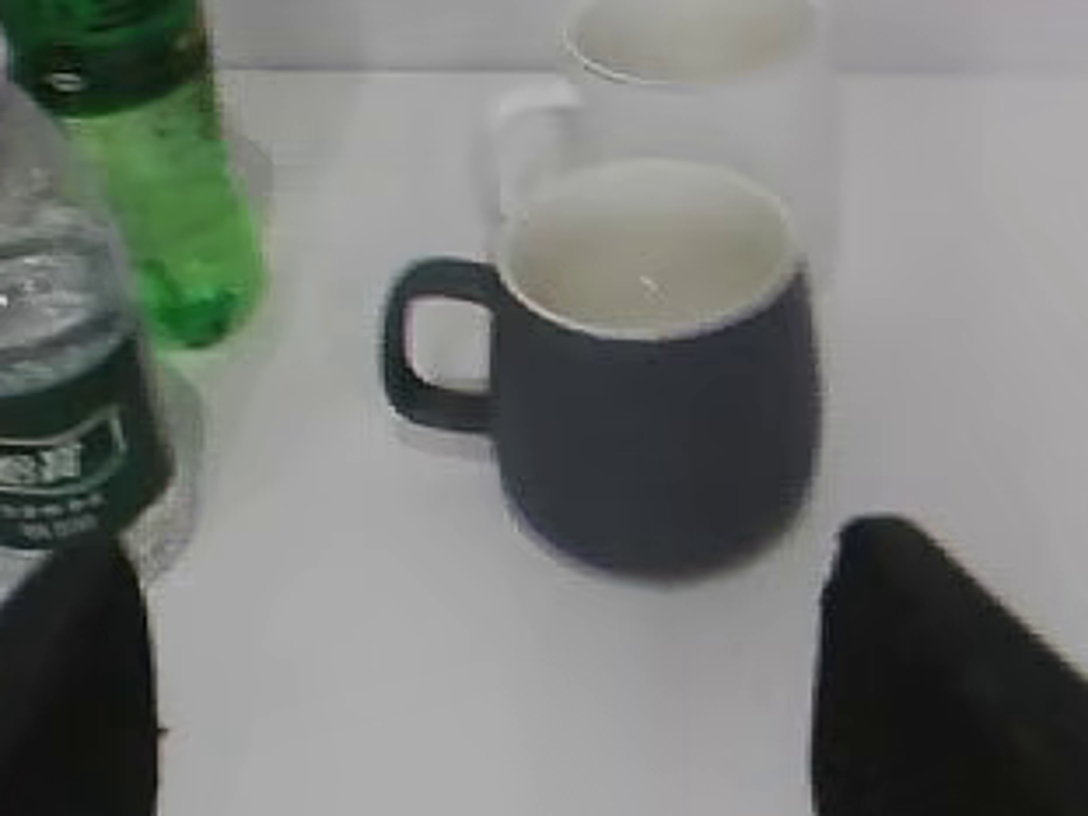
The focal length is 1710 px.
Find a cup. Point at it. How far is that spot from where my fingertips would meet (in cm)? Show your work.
Where the fingertips would meet: at (491, 661), depth ≈ 12.1 cm
Cup: at (652, 400), depth ≈ 39.5 cm
Ahead = object depth - fingertip depth = 39.5 - 12.1 = 27.4 cm
Right of the fingertips ≈ 3.4 cm
Down from the fingertips ≈ -0.2 cm
Distance = √(ahead² + right² + down²) = √(27.4² + 3.4² + (-0.2)²) = 27.6 cm
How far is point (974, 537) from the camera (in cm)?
43.5
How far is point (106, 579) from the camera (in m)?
0.108
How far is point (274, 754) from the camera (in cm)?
40.2
